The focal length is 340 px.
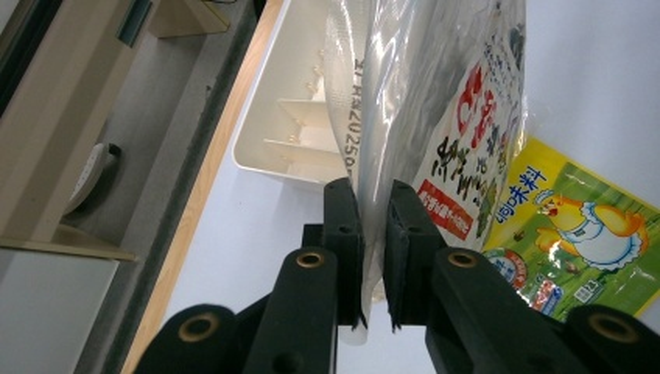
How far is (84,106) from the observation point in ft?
3.915

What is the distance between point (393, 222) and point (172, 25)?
201.4 centimetres

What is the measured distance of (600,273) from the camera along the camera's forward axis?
0.242 meters

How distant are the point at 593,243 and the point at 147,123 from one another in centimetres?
185.2

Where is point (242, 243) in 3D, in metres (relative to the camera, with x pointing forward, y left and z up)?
(0.428, 0.112, -0.072)

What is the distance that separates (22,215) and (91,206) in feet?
2.030

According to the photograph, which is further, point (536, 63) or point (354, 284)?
point (536, 63)

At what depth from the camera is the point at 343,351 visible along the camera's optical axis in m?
0.332

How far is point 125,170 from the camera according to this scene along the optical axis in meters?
1.638

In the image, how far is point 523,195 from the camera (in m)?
0.296

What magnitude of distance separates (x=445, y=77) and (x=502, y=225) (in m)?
0.221

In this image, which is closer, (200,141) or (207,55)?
(200,141)

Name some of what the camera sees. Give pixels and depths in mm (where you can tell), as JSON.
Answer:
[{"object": "white compartment tray", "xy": [288, 133], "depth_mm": 415}, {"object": "clear film", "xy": [436, 100]}]

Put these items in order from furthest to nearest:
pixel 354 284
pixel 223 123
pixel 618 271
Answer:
pixel 223 123, pixel 618 271, pixel 354 284

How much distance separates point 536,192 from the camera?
292mm

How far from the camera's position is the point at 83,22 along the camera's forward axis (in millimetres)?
1153

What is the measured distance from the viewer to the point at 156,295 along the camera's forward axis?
484 millimetres

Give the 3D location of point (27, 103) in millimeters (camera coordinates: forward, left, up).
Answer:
(1058, 959, 263)
